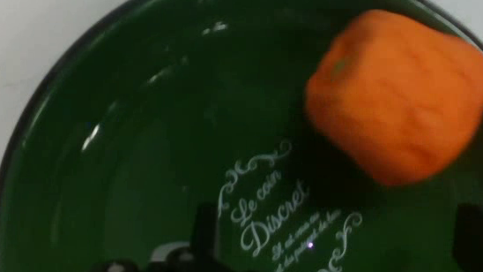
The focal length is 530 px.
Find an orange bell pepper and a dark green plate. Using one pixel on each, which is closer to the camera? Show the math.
Orange bell pepper: at (400, 95), depth ≈ 17.8 cm
Dark green plate: at (115, 175), depth ≈ 23.3 cm
Depths: 17.8 < 23.3
Answer: orange bell pepper
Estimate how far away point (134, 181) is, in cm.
23.2
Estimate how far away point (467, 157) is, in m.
0.227
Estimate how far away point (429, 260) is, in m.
0.224
